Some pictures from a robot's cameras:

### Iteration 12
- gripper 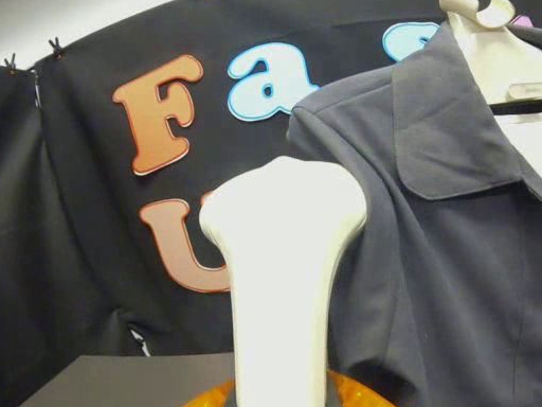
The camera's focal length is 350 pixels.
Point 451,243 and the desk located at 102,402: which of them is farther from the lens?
The desk located at 102,402
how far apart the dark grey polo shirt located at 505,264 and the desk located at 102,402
~23.9 inches
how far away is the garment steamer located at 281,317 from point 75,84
~51.2 inches
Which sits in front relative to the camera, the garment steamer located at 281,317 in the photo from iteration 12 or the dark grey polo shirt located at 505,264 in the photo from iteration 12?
The garment steamer

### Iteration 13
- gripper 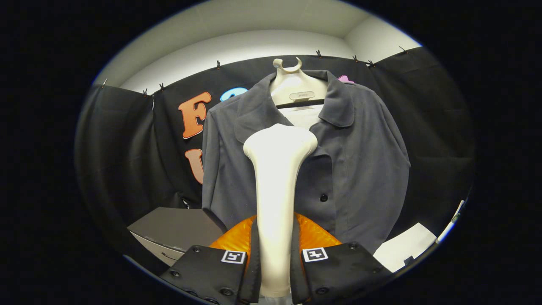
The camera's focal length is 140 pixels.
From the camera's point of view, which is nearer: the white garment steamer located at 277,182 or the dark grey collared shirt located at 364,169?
The white garment steamer
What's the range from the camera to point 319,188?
~9.5 inches

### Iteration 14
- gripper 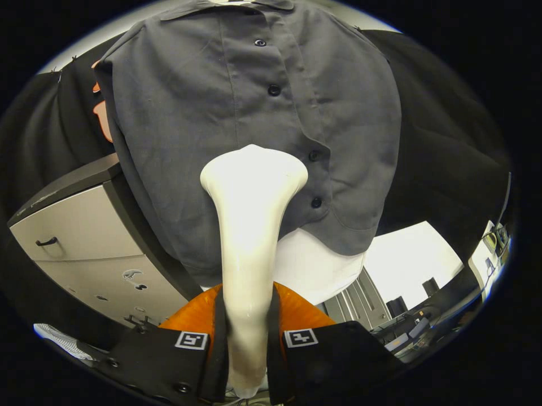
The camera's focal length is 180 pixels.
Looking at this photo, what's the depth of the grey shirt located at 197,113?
~7.0 inches
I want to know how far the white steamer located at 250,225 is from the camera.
~5.1 inches
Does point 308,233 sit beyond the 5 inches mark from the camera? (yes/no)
Yes
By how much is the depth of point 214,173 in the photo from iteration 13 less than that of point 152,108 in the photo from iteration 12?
31.2 inches

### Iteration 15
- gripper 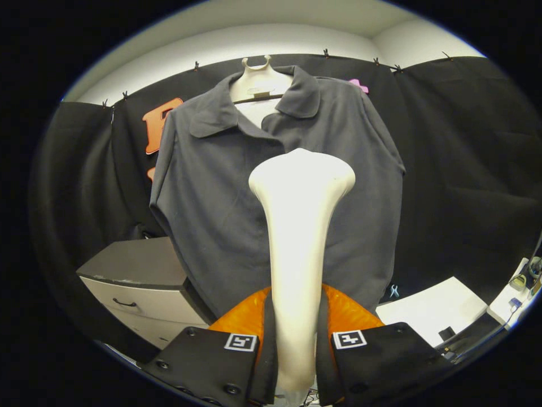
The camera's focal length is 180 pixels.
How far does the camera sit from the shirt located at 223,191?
~12.0 inches
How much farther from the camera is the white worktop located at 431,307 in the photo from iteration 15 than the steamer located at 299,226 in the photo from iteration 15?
~13.1 inches
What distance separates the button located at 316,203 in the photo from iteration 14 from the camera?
~10.2 inches
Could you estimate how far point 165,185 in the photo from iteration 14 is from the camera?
~7.8 inches
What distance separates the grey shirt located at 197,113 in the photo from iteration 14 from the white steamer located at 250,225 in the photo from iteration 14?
~6.4 inches
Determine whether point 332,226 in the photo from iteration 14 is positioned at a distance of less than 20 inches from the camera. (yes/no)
Yes
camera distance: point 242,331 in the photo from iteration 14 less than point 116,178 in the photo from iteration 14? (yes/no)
Yes
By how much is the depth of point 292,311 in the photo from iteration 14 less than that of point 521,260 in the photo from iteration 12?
5.2 inches
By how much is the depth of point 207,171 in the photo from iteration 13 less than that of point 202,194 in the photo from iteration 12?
30.8 inches
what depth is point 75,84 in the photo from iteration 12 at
~41.4 inches
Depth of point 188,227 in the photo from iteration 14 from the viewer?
~8.9 inches
